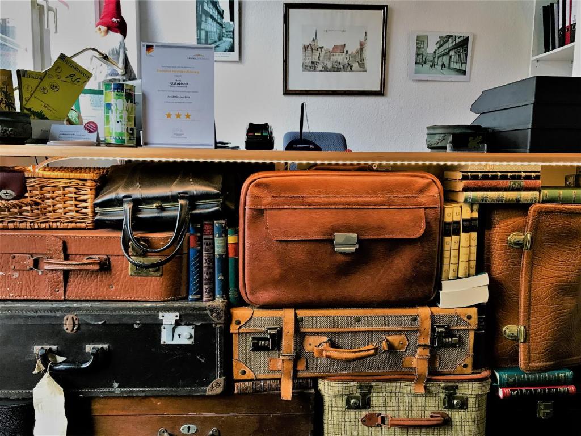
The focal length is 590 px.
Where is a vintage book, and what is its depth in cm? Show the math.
Location: (491, 185)
Edges: (442, 185), (540, 185)
Size in the image = 540 - 442 = 98 px
True size: about 23.5 cm
Distance = focal length * true size / size in the image = 590 * 23.5 / 98 = 141.5 cm
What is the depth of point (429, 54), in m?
3.001
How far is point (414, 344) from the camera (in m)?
1.429
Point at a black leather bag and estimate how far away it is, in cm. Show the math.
Location: (163, 200)
Edges: (95, 218), (238, 183)
Size in the image = sqrt((238 - 95)^2 + (218 - 183)^2) = 147 px
True size: about 35.7 cm
Distance = focal length * true size / size in the image = 590 * 35.7 / 147 = 143.3 cm
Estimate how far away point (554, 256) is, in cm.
144.7
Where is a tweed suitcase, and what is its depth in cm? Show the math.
Location: (350, 343)
Edges: (234, 346), (472, 339)
Size in the image = sqrt((472 - 234)^2 + (346 - 339)^2) = 238 px
True size: about 57.1 cm
Distance = focal length * true size / size in the image = 590 * 57.1 / 238 = 141.6 cm
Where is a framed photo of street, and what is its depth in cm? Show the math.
Location: (334, 49)
Edges: (283, 50), (385, 47)
Size in the image = sqrt((385 - 283)^2 + (50 - 47)^2) = 102 px
True size: about 51.7 cm
Distance = focal length * true size / size in the image = 590 * 51.7 / 102 = 299.0 cm
